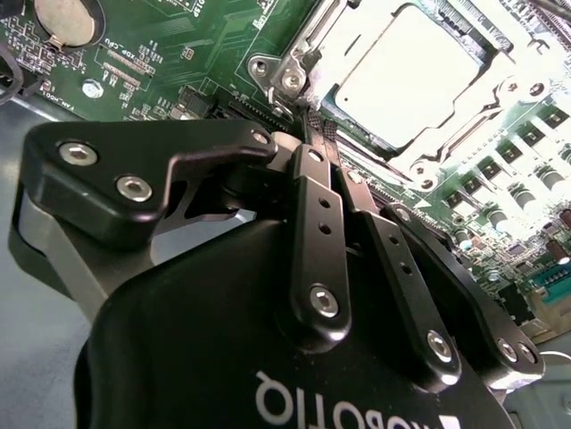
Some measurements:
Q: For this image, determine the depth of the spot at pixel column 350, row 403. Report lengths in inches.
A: In this image, the depth of the spot at pixel column 350, row 403 is roughly 2.5 in.
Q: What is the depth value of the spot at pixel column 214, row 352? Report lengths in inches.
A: The z-distance from the camera to the spot at pixel column 214, row 352 is 2.3 in.
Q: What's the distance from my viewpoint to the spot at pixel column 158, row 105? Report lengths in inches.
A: From the viewpoint of this photo, the spot at pixel column 158, row 105 is 5.8 in away.
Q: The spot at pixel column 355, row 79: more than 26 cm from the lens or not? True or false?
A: False
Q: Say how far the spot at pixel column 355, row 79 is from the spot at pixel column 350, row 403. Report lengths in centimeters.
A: As the crow flies, the spot at pixel column 355, row 79 to the spot at pixel column 350, row 403 is 10.8 cm.
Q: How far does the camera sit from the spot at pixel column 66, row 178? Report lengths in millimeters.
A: From the lens, the spot at pixel column 66, row 178 is about 69 mm away.
